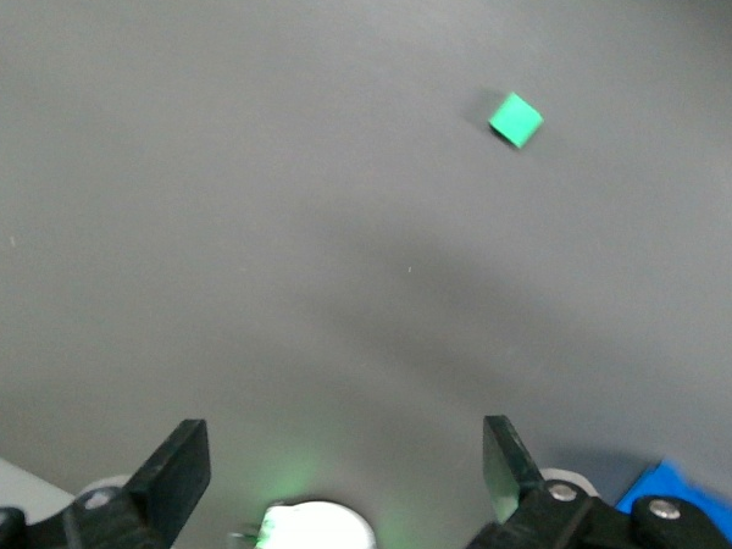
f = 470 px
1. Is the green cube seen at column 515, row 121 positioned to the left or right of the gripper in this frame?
Right
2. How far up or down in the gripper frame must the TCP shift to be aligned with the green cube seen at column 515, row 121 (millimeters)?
Up 186 mm
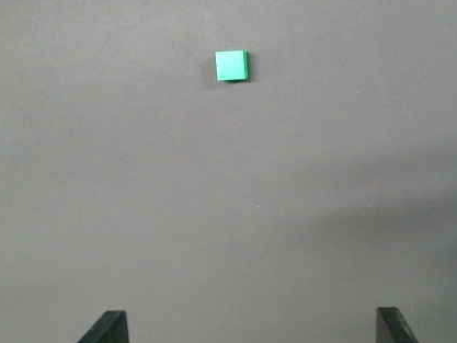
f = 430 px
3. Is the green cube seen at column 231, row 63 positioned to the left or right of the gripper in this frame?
Left
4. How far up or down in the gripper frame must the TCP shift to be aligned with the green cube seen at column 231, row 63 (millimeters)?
Up 175 mm
